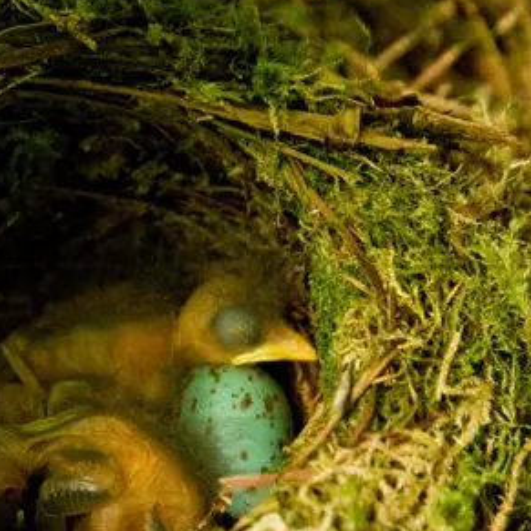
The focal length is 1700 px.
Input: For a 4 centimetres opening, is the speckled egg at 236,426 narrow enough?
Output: Yes.
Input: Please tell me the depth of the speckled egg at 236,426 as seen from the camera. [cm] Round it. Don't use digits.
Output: Thirty-two centimetres.
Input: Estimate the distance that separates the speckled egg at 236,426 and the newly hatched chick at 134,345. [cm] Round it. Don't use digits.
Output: Three centimetres.
